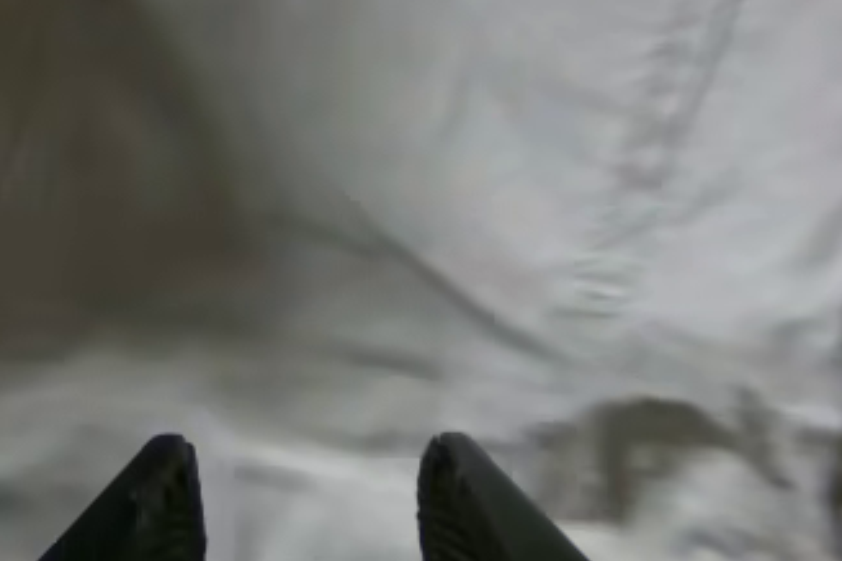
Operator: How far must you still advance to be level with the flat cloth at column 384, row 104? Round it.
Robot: 10 centimetres
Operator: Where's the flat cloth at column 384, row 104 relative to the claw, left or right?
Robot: Right
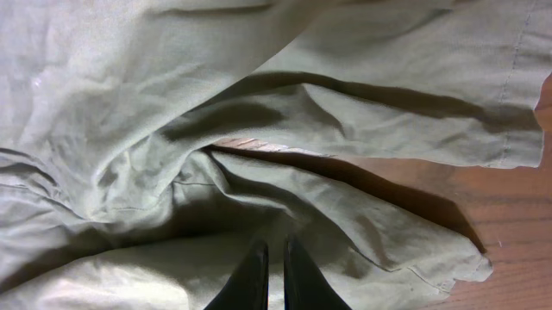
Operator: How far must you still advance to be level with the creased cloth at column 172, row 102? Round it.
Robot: 10 centimetres
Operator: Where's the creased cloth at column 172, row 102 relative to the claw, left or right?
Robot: Left
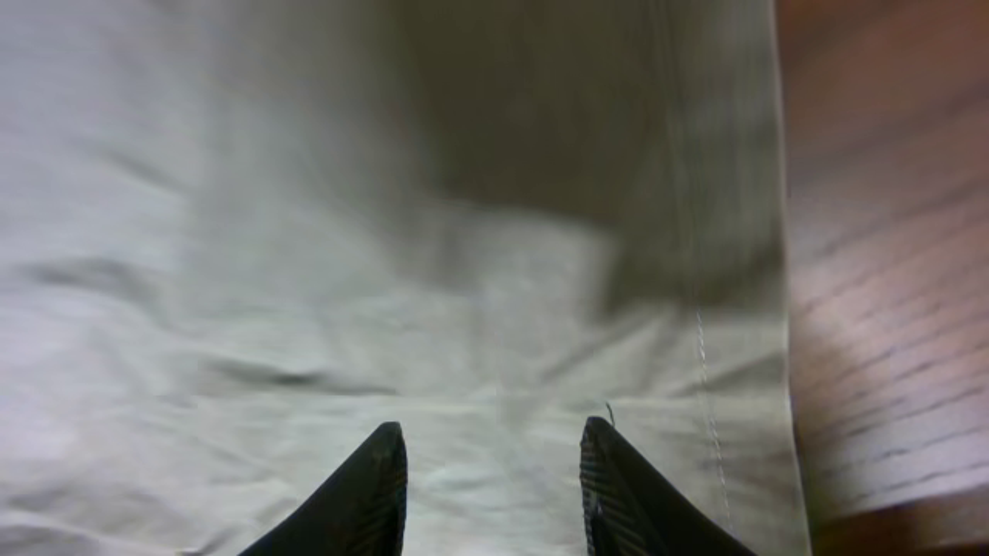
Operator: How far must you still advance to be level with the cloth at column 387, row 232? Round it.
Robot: 3 centimetres
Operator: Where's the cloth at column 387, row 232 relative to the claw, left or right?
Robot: Left
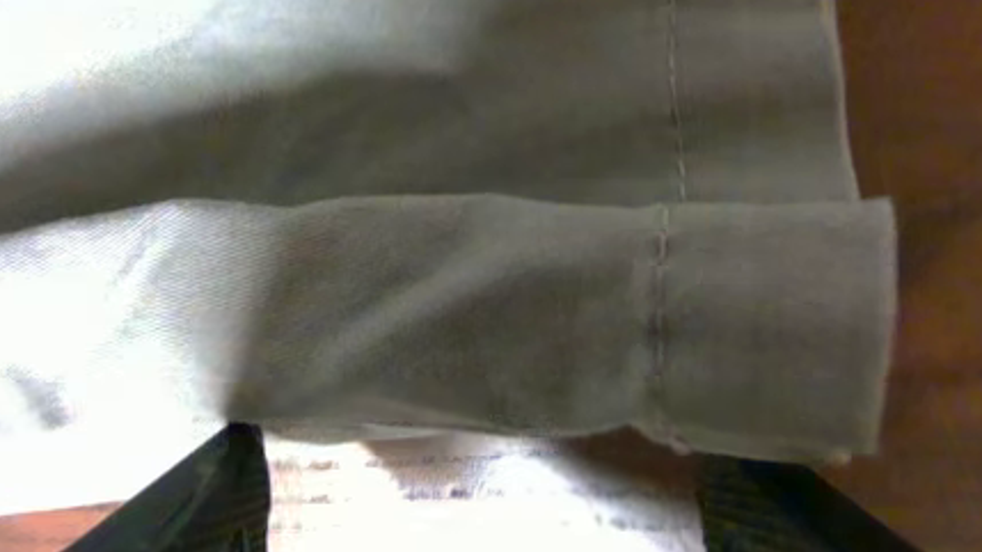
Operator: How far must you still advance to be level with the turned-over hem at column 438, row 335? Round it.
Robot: 1 centimetre
